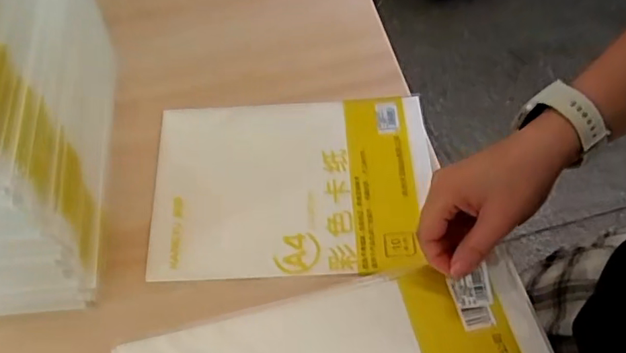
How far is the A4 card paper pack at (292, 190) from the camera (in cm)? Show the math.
Endpoints: (155, 195), (430, 183)
Physical span: about 29.4 cm
Span in the image = sqrt((430 - 155)^2 + (195 - 183)^2) = 275 px
Focal length: about 530 px
Distance = focal length * physical span / span in the image = 530 * 29.4 / 275 = 56.7 cm
